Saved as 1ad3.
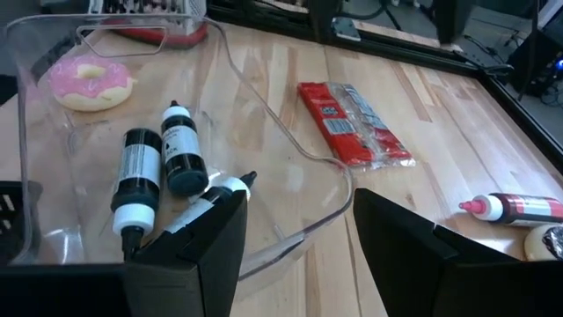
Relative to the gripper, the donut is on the left.
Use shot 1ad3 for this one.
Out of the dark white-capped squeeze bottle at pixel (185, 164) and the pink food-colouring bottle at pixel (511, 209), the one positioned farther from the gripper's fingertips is the pink food-colouring bottle.
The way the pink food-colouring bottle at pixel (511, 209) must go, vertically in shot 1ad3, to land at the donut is up.
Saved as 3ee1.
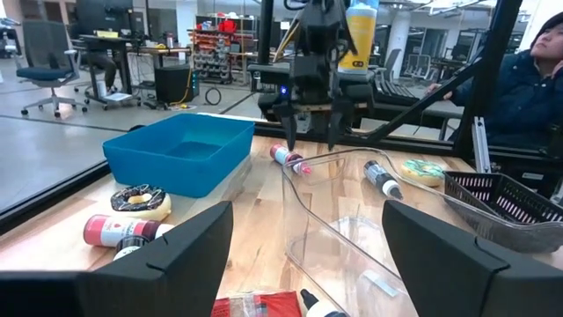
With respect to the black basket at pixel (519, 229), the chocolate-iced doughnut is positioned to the left in the frame.
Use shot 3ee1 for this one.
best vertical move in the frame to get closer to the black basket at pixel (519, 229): down
